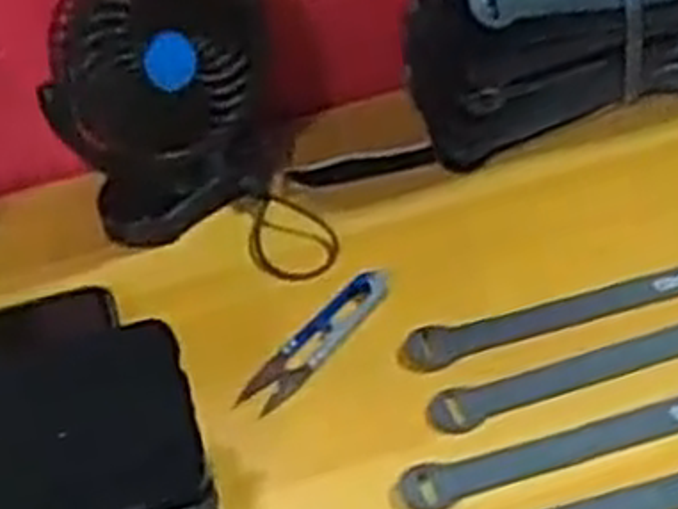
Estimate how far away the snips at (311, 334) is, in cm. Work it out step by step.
Edge pixels: (371, 269), (242, 403)
Real size ≈ 9.2 cm
Size in pixels = √((371 − 242)² + (403 − 269)²) = 186 px
Focal length ≈ 1270 px
Distance from the camera = focal length × real size / size in pixels = 1270 × 9.2 / 186 = 62.8 cm
